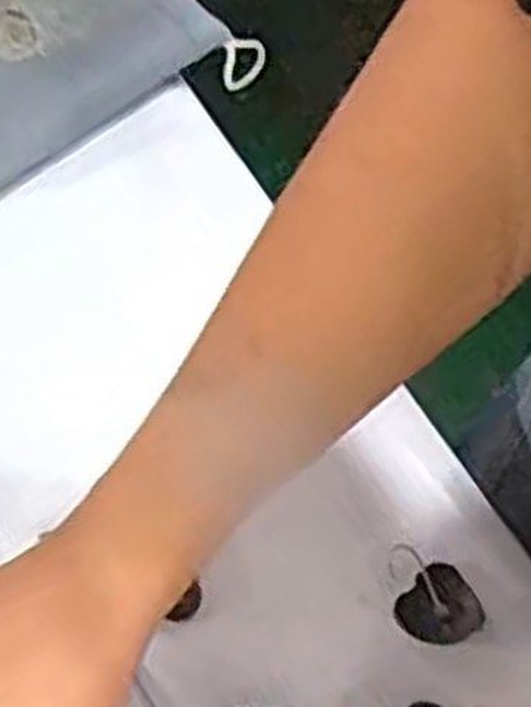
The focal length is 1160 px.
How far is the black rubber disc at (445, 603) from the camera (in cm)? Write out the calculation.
Edge pixels: (416, 575), (470, 636)
Physical size: about 3.4 cm
Size in the image = sqrt((470 - 416)^2 + (636 - 575)^2) = 81 px
Distance = focal length * physical size / size in the image = 1160 * 3.4 / 81 = 48.7 cm
